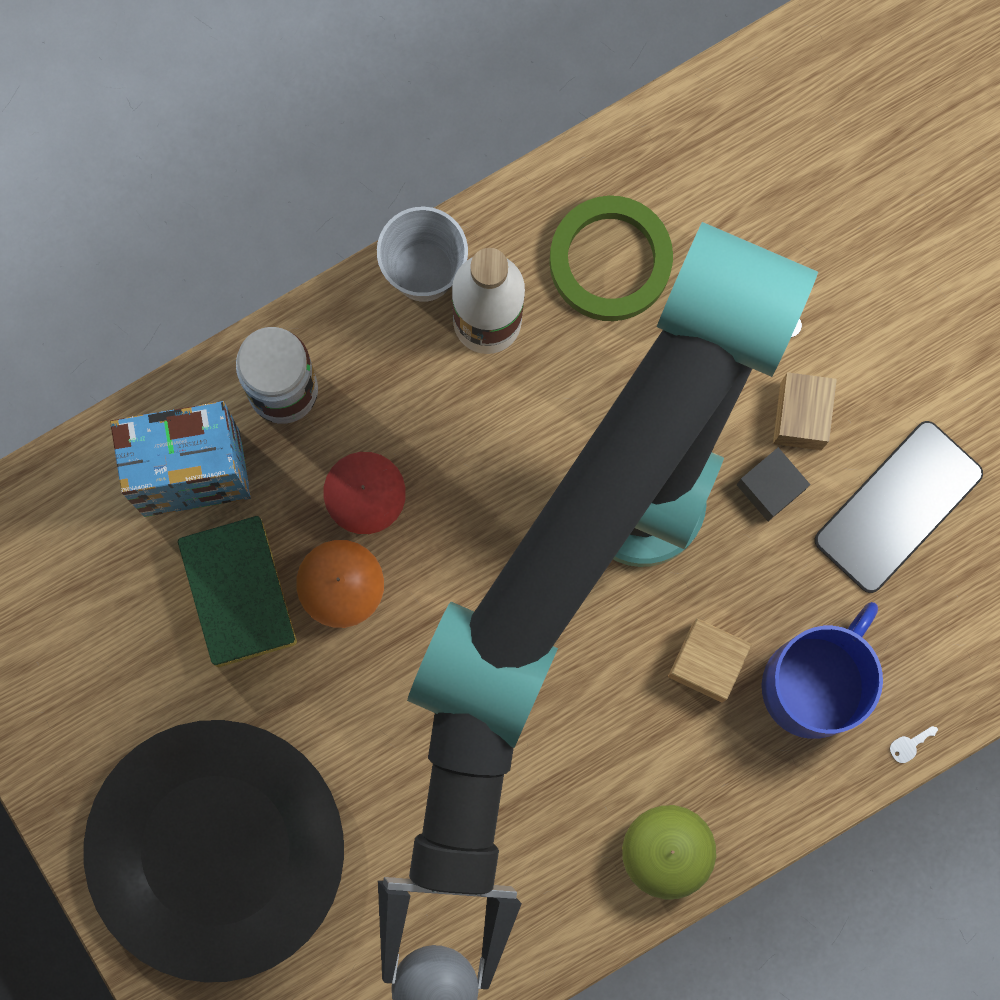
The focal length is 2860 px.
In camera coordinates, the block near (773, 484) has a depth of 244 centimetres.
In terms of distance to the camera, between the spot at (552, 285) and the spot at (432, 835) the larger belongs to the spot at (552, 285).
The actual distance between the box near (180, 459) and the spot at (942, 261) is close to 70 centimetres.
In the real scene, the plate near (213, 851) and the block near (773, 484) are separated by 57 centimetres, point to point.
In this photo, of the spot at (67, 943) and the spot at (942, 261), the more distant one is the spot at (67, 943).
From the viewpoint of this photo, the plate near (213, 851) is 244 centimetres away.
